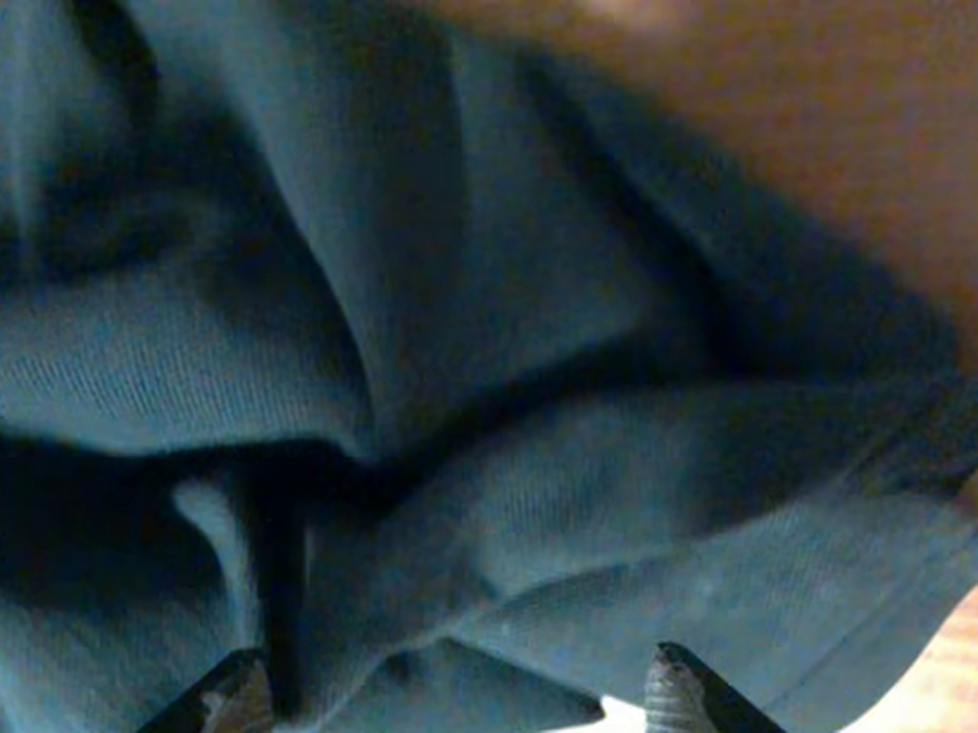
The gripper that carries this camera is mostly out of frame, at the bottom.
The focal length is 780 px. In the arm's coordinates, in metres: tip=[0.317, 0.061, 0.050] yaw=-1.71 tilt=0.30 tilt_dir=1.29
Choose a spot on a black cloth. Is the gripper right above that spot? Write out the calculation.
Black cloth: at (258, 331)
Going straight down, the gripper lands at: (518, 561)
Gap right in the picture ≈ -0.043 m
Gap up in the picture ≈ 0.034 m
Picture right, in the arm's axes = (cos(yaw), sin(yaw)) = (cos(-1.71), sin(-1.71)) = (-0.139, -0.990)
Picture up, in the arm's axes = (-sin(yaw), cos(yaw)) = (0.990, -0.139)
Move = gap right * picture right + gap up * picture up = -0.043 * (-0.139, -0.990) + 0.034 * (0.990, -0.139) = (0.040, 0.038) m
Target = tip + move = (0.317, 0.061) + (0.040, 0.038) = (0.357, 0.099) m
Length of the move = sqrt(0.040^2 + 0.038^2) = 0.055 m
Lined up (within 0.02 m)? 0.055 >= 0.02, so no
